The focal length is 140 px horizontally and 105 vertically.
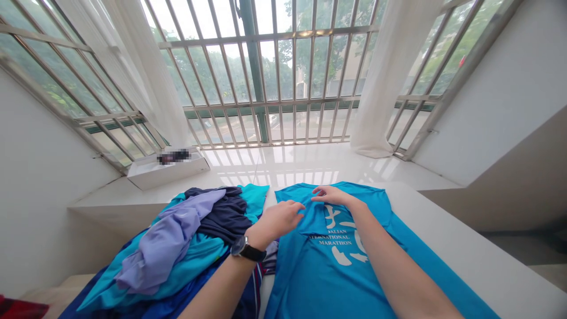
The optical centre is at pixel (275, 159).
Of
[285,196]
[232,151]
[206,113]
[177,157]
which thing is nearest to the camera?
[285,196]

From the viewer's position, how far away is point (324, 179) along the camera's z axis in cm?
150.3

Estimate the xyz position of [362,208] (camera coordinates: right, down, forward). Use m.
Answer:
(0.210, 0.159, 0.332)

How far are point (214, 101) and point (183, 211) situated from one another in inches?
36.19

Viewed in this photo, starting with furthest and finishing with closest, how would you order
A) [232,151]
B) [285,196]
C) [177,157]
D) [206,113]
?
[232,151], [206,113], [177,157], [285,196]

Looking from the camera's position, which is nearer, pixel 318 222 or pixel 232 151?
pixel 318 222

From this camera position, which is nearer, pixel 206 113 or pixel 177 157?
pixel 177 157

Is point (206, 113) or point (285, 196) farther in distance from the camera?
point (206, 113)

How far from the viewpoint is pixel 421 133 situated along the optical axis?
712 millimetres

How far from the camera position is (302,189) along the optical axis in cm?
53.1

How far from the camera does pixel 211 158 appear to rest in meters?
1.306

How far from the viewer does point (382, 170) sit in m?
1.050

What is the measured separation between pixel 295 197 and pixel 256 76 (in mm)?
977

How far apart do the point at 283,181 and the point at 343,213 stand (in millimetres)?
1115

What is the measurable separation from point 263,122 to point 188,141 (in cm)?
62.1

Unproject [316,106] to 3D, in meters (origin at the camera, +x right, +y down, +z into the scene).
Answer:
(0.285, -0.491, 0.968)

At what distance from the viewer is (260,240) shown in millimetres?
243

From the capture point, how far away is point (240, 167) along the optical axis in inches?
56.56

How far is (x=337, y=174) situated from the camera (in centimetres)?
139.4

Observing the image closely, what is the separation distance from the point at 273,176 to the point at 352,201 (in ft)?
3.837

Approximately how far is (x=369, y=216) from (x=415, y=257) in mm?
137

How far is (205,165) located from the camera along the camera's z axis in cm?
86.3

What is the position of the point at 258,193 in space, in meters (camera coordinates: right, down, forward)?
(-0.068, 0.175, 0.518)
